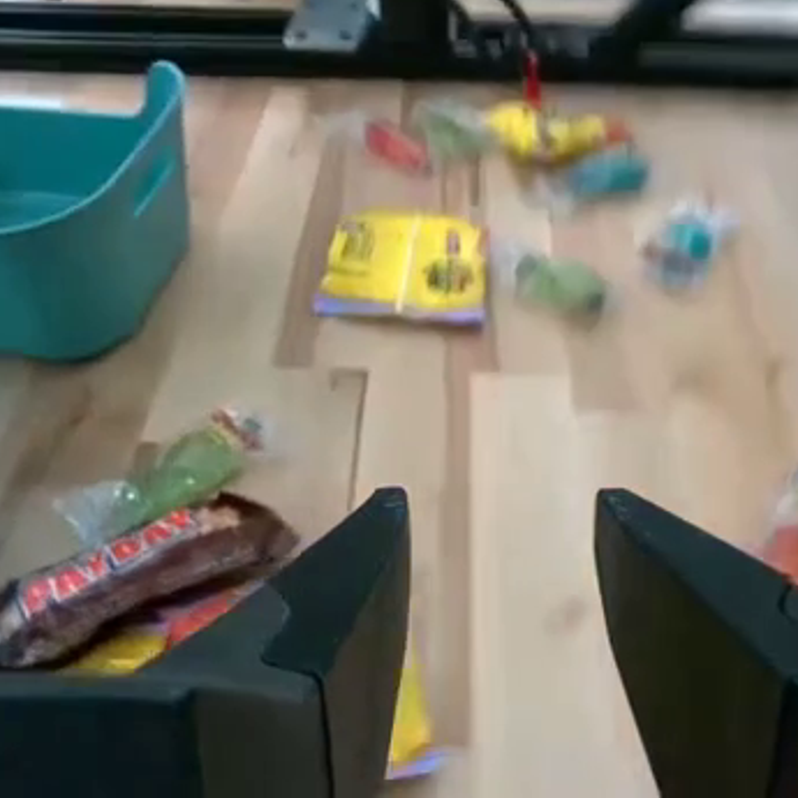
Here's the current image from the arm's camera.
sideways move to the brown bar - Left 10.7 cm
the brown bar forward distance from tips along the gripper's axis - 9.7 cm
